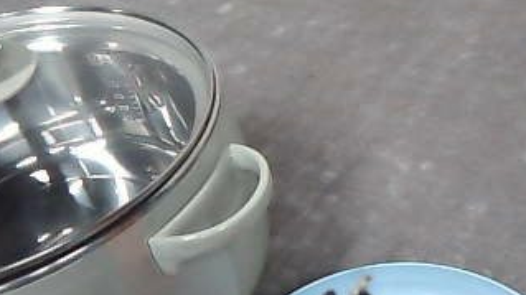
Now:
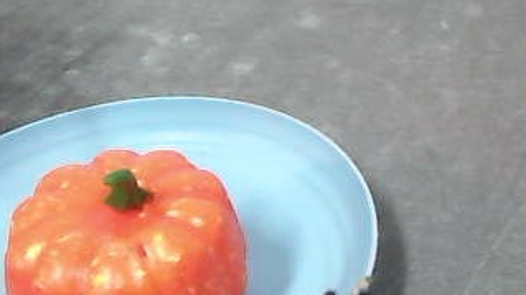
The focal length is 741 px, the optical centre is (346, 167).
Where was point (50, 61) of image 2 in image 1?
[312, 183]
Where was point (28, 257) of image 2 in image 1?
out of view
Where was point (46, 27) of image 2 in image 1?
[304, 141]
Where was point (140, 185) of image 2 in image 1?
out of view
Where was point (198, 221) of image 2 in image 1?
out of view
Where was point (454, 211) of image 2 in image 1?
out of view
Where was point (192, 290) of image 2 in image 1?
out of view
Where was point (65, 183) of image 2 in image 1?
out of view
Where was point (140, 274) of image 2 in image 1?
out of view
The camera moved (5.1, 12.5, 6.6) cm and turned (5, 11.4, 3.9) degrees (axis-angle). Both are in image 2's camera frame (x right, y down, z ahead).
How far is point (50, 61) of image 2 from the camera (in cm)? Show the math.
Same point in image 1: (312, 183)
Lens distortion: small
Without the rotation = (312, 183) rotated by (-5, -11.4, -3.9) degrees = (164, 257)
Disparity in y = 257 - 61 = 196 px
Pixels from centre = 257 - 167 = 90 px
Depth = (focal length × move down - pixels from centre × move ahead) / disparity = (741 × 12.5 - 90 × 6.6) / 196 = (9262.5 - 594) / 196 = 8668.5 / 196 = 44.2 cm
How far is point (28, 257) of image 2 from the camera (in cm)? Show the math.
Same point in image 1: out of view, so can't triangulate
Estimated depth ≈ 23.1 cm
